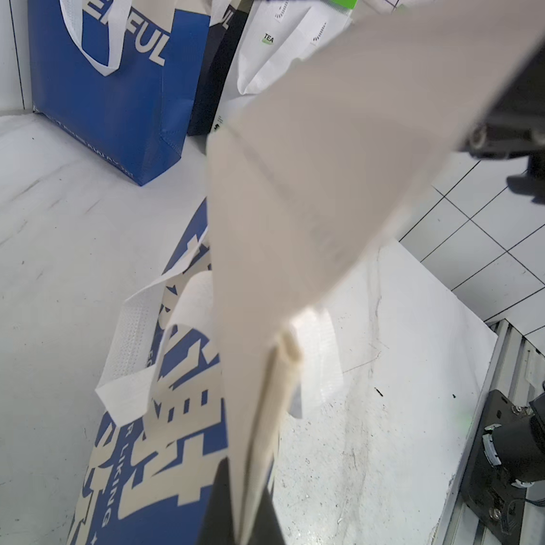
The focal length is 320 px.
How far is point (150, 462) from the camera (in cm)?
14.4
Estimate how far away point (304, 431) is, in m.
0.35
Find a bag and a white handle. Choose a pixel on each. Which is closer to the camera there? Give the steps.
Bag: pixel (121, 104), depth ≈ 38.6 cm
White handle: pixel (118, 30), depth ≈ 34.6 cm
Depths: 34.6 < 38.6
Closer to the camera: white handle
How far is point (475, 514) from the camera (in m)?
0.38
